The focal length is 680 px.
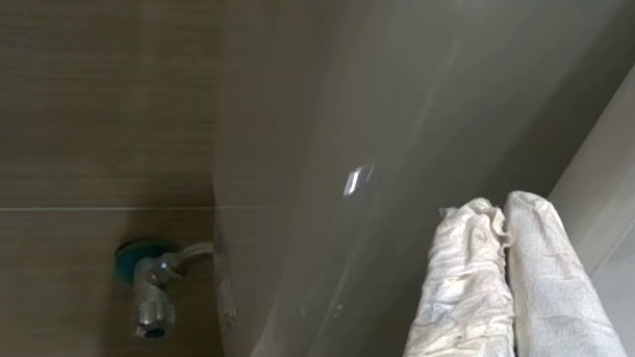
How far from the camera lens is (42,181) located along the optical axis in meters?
0.51

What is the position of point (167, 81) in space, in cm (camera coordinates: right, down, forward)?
(-9.4, -6.1, 46.5)

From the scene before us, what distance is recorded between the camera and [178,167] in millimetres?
522

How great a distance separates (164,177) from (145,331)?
0.12m

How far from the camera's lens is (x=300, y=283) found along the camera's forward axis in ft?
0.73

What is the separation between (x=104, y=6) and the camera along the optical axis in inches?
16.55

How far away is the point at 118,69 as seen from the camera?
1.484 feet

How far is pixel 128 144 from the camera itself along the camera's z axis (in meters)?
0.50

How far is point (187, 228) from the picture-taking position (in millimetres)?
575

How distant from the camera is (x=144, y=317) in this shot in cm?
55.0

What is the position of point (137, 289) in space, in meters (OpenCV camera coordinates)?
(-0.143, 0.091, 0.568)

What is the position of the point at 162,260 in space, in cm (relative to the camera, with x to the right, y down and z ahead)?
(-12.3, 6.8, 56.8)

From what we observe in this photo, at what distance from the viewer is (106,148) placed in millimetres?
500
